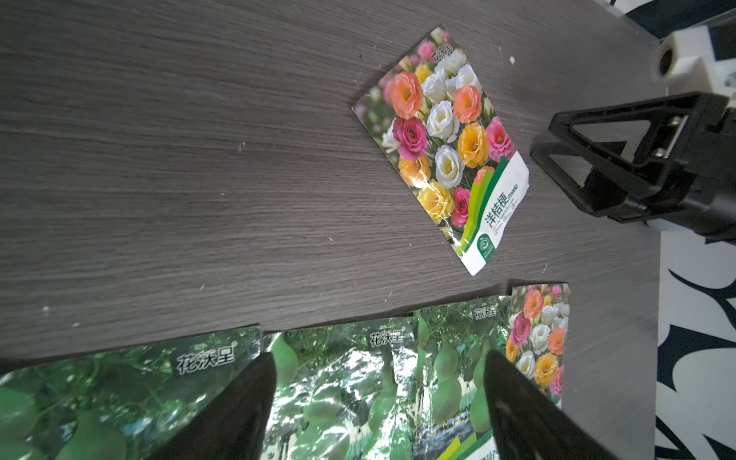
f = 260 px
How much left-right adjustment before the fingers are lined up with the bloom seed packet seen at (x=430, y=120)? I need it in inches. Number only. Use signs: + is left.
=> -1.8
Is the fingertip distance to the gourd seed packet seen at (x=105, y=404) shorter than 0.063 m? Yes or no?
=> No
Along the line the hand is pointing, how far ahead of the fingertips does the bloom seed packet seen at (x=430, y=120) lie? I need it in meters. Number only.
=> 0.154
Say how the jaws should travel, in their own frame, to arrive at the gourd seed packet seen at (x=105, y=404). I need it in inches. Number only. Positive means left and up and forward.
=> [5.1, -1.6, 0.4]
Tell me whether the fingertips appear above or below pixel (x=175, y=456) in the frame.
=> Above
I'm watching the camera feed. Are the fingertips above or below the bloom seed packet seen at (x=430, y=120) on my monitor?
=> Below
